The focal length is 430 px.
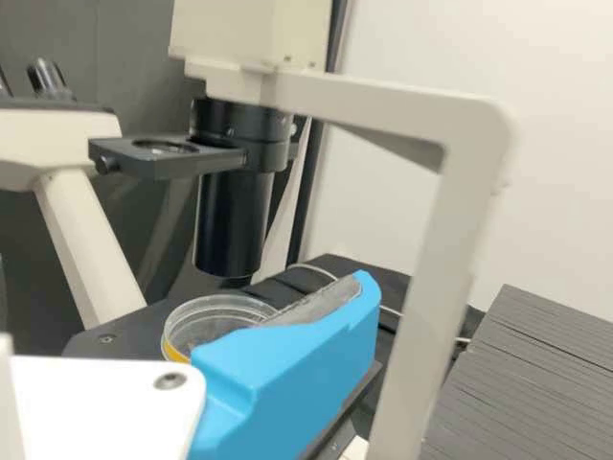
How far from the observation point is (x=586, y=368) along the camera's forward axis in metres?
0.47

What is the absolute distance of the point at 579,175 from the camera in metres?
0.74

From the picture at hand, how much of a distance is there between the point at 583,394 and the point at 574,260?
0.41 metres

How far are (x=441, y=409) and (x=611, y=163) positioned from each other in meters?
0.58

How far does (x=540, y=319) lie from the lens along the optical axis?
1.896ft

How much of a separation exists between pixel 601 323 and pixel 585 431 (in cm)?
28.9

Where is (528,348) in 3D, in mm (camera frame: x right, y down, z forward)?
(253, 136, 496)

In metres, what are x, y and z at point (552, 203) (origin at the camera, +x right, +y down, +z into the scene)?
(0.436, -0.046, 0.771)

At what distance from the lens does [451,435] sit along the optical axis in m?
0.34

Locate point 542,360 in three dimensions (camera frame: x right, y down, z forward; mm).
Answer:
(258, 144, 475)

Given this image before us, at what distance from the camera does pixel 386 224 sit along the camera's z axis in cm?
96.6

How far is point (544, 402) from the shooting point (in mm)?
401

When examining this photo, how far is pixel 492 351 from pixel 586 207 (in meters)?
0.42

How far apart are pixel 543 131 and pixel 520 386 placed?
51.4cm

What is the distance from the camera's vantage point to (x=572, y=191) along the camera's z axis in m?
0.75

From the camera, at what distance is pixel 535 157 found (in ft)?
2.54

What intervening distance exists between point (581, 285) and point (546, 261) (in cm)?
6.8

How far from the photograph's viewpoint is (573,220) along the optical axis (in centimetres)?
75.7
